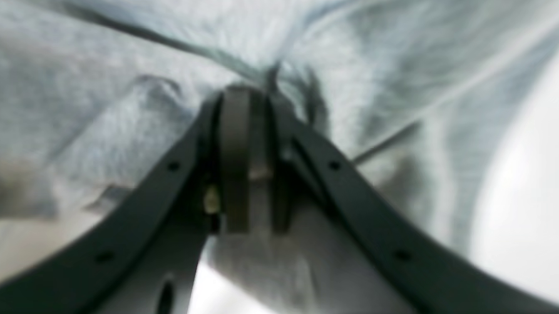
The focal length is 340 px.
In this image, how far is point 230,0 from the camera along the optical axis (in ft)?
0.38

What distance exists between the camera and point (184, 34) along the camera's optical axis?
0.11 m

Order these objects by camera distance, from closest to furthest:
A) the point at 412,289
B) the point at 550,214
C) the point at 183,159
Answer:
the point at 412,289, the point at 183,159, the point at 550,214

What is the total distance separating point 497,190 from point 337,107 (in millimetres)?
74

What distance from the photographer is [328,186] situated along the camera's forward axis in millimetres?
78

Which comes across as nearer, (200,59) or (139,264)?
(139,264)

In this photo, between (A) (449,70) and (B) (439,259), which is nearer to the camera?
(B) (439,259)

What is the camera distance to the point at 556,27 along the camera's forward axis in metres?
0.12

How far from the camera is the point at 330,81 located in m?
0.11

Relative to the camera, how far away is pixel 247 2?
115 mm

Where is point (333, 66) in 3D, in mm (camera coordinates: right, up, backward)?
(17, 30, -112)

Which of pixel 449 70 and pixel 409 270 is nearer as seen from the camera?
pixel 409 270

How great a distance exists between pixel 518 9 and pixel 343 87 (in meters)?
0.06

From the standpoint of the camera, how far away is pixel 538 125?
13.0 cm

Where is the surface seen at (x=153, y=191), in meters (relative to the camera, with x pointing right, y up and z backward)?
(-0.028, -0.007, -0.074)

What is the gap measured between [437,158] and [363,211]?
61 mm

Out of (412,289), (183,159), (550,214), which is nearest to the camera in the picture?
(412,289)

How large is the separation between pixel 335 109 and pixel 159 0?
0.233ft

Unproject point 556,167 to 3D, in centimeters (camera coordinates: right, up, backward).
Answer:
(10.4, -0.4, -13.7)

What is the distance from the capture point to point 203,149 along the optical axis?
9.0cm

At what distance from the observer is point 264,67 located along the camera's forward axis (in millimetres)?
114

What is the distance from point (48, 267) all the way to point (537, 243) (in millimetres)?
170

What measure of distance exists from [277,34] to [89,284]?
0.296 feet
